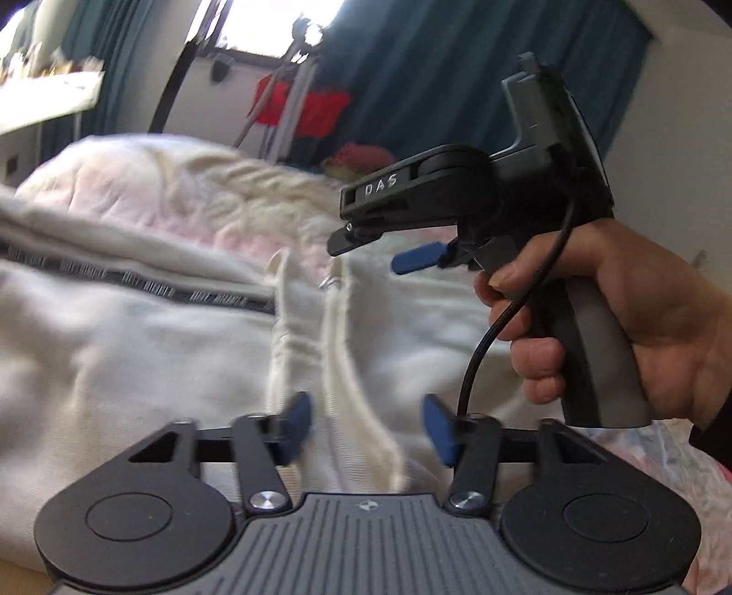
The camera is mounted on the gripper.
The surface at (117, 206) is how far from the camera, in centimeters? 26.9 centimetres.
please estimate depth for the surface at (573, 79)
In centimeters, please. 136.8 centimetres.
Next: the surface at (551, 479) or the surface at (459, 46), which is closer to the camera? The surface at (551, 479).
